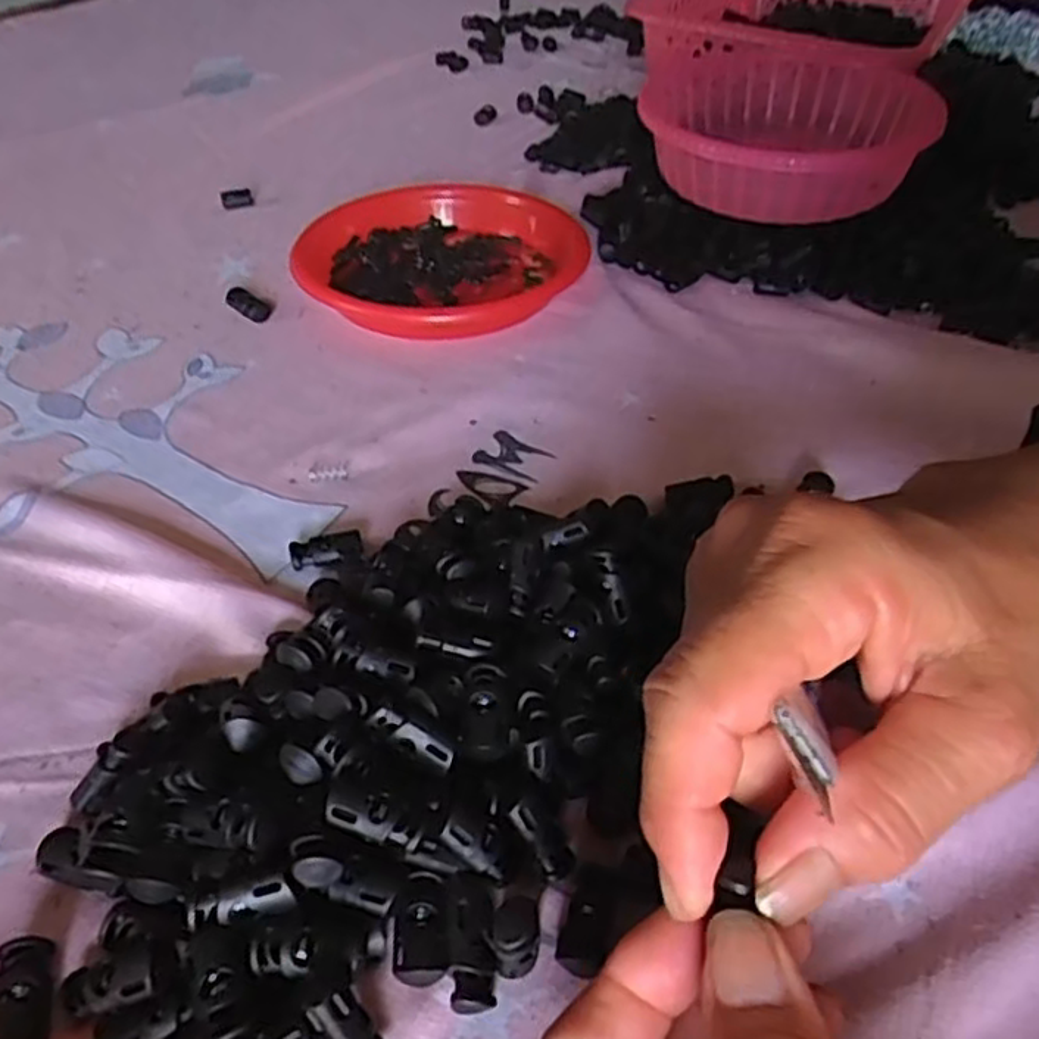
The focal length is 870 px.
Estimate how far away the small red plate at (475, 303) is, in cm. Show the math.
Edge pixels: (288, 259), (591, 259)
Actual span ≈ 17.6 cm
Apparent span = 591 − 288 = 303 px
Depth = focal length × actual span ÷ apparent span = 870 × 17.6 ÷ 303 = 50.5 cm
